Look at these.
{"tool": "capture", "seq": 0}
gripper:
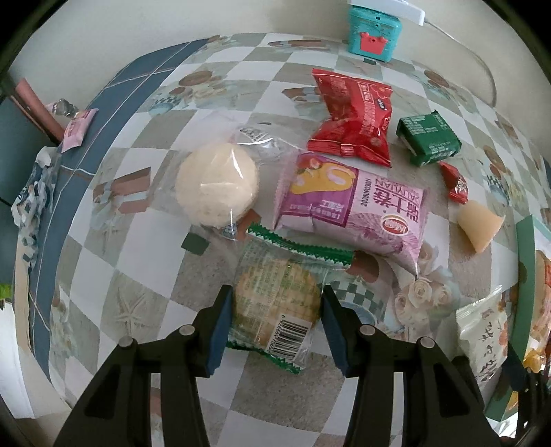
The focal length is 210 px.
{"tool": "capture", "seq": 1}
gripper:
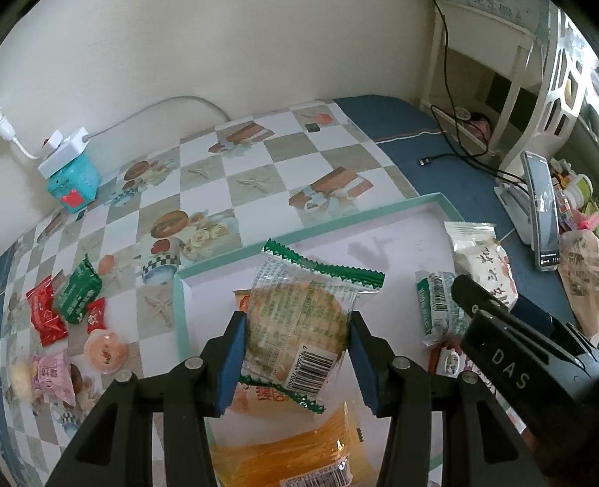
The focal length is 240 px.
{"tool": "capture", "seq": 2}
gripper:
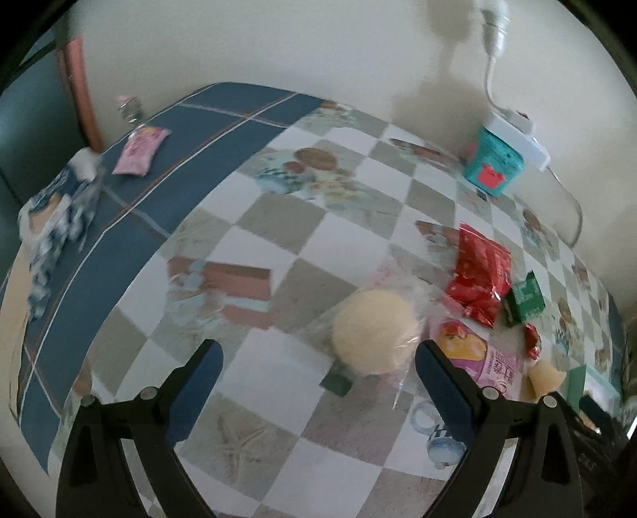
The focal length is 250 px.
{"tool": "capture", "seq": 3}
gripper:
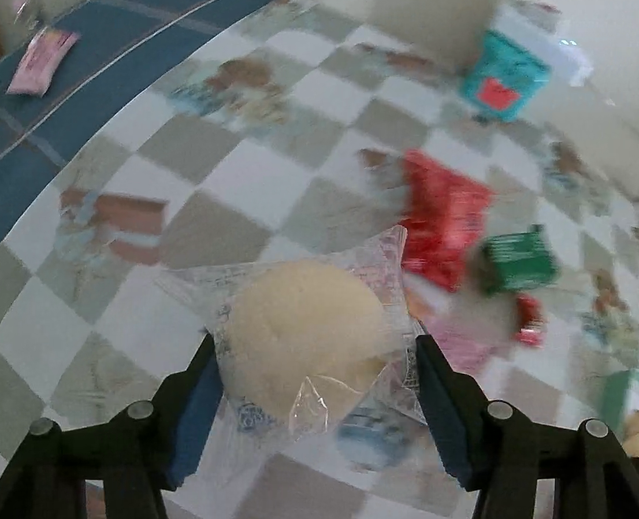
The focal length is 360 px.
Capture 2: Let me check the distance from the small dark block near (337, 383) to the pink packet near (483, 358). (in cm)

11.2

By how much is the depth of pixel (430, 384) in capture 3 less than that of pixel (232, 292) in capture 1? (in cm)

12.0

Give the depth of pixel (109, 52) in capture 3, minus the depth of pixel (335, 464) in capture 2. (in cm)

16.0

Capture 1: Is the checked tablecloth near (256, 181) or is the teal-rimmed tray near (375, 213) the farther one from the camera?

checked tablecloth

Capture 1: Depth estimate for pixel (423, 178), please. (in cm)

29.7

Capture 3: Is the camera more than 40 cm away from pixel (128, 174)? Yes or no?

No

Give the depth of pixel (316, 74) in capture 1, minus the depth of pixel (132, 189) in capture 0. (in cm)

21.1

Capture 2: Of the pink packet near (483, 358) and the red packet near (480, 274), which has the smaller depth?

pink packet

